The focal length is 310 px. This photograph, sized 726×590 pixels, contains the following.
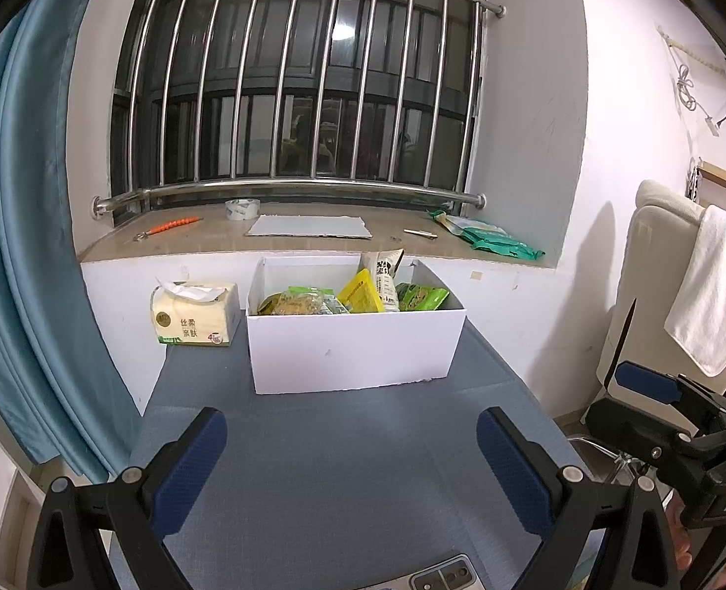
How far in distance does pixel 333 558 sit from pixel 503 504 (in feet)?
0.619

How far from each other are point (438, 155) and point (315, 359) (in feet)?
3.152

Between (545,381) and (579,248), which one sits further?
(545,381)

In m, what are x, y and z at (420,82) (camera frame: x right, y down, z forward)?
(0.203, -0.744, 0.856)

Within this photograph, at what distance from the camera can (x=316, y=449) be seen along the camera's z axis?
0.300m

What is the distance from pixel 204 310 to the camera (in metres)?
0.409

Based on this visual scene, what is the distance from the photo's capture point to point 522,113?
75.0 cm

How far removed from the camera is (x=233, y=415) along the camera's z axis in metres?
0.325

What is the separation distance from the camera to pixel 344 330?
13.78 inches

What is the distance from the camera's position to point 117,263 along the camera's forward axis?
0.453 m

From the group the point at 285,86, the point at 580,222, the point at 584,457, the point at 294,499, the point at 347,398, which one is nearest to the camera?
the point at 294,499

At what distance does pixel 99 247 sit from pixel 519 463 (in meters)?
0.817

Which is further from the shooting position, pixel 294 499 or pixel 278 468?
pixel 278 468

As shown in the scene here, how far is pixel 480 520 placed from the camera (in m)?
0.230

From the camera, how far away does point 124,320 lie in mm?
503

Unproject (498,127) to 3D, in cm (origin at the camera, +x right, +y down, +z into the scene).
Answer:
(47.8, -59.9, 88.1)

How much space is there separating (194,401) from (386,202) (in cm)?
96.6

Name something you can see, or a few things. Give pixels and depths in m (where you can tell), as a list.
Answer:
- white sheet [310, 226]: 0.698 m
- towel [706, 285]
- white cardboard box [355, 355]: 0.372 m
- blue-grey table [340, 454]: 0.300 m
- green bag [493, 238]: 0.711 m
- yellow pack [361, 292]: 0.444 m
